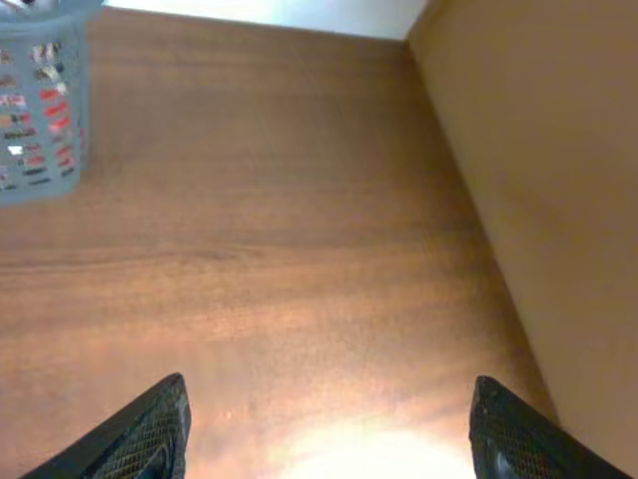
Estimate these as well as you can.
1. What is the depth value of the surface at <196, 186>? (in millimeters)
Somewhere near 571mm.
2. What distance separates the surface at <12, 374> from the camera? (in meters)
Maybe 0.423m.
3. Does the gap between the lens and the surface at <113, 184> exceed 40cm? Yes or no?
yes
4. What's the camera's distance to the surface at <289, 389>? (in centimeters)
That's 49.9cm.
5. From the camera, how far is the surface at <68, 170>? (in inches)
It's 18.6in away.
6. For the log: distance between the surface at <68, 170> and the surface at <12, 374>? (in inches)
My estimate is 8.4in.
